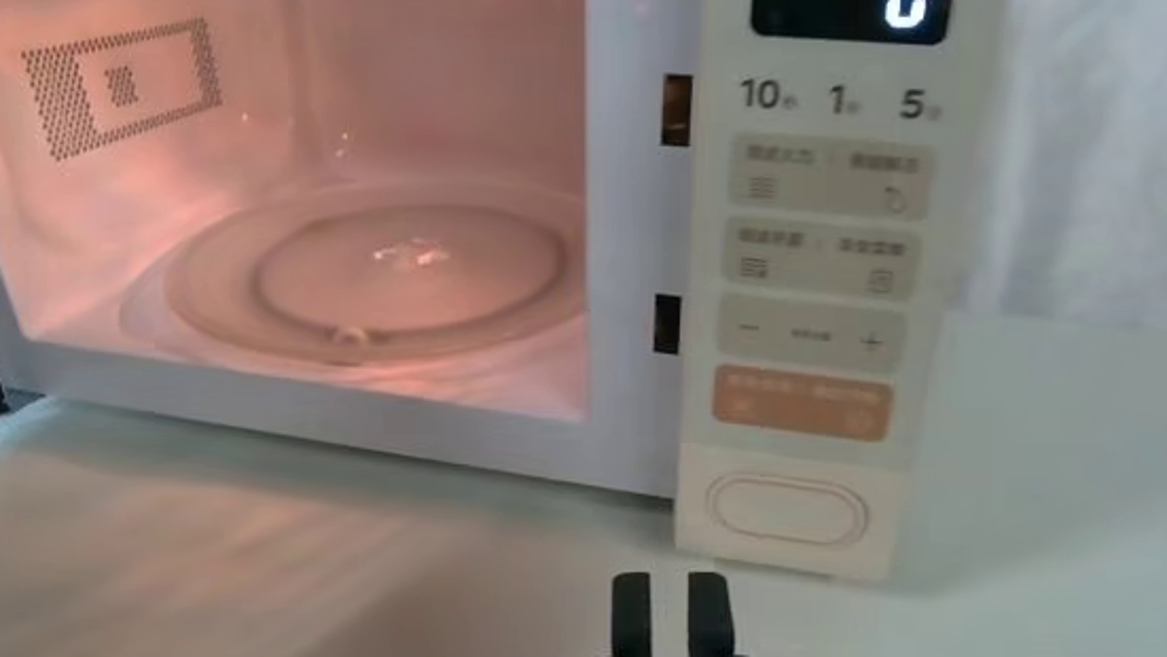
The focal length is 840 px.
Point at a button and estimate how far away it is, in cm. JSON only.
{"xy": [810, 333], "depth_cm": 26.7}
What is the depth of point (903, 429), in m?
0.28
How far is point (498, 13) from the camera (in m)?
0.56
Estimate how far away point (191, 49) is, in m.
0.50
